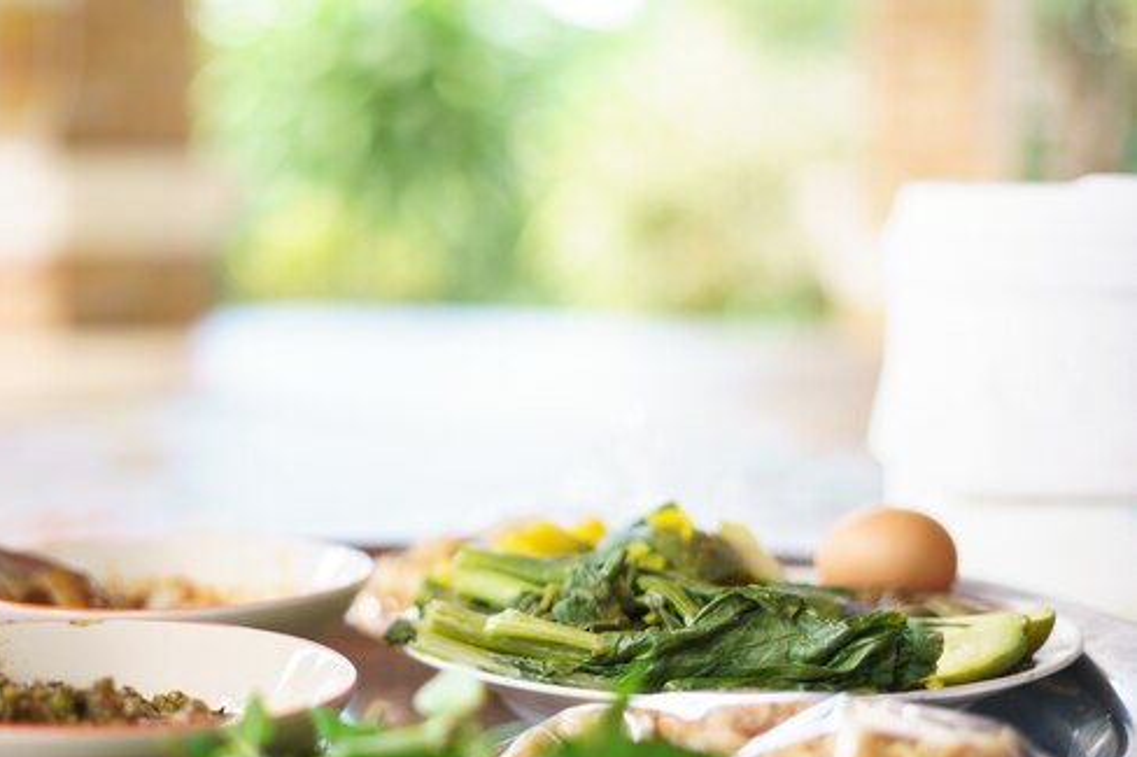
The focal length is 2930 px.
* **the small white bowl at [64, 755] vs the boiled egg closest:** small white bowl
* **the white plate actual length (metres):** 0.229
* **camera-to-metal spoon distance (metres):** 1.156
* **the boiled egg span (metres):** 0.054
